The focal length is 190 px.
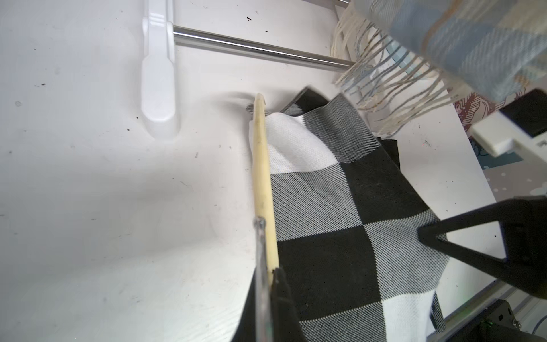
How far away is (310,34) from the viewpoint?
0.381 metres

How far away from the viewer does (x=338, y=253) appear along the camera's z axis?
199mm

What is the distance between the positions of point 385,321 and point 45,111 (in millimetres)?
389

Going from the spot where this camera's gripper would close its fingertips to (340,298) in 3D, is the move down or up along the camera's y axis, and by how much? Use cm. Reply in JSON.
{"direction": "down", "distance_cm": 6.9}

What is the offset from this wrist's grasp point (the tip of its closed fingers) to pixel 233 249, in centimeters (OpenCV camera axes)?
(-4.2, 3.8, 12.5)

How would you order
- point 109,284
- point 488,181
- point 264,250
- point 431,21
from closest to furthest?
point 264,250 < point 109,284 < point 431,21 < point 488,181

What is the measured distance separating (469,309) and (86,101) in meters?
0.636

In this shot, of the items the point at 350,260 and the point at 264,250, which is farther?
the point at 350,260

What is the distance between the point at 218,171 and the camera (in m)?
0.235

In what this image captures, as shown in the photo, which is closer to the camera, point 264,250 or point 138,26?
point 264,250

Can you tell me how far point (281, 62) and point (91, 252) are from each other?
13.42 inches

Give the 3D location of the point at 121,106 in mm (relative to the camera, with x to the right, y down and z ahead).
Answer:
(-170, -65, 219)

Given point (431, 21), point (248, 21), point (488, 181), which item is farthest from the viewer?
point (488, 181)

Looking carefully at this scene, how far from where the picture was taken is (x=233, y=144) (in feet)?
0.828

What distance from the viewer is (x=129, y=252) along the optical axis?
0.186 metres

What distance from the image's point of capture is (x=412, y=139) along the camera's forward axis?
0.410 m

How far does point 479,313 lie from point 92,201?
0.597 m

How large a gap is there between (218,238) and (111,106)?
7.26 inches

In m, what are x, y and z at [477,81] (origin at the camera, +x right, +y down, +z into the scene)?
(0.182, -0.070, 0.167)

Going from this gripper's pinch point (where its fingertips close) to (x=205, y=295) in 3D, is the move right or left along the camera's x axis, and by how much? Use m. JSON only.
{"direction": "left", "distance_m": 0.067}

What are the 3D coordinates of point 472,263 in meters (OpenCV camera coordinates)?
(0.178, 0.079, 0.168)

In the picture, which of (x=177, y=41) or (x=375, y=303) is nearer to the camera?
(x=375, y=303)

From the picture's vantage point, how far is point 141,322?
0.176 meters

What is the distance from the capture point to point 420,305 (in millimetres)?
195

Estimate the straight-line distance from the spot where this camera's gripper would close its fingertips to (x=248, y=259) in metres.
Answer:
0.139

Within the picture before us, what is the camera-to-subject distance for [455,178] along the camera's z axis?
0.429m

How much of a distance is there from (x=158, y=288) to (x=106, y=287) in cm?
4.2
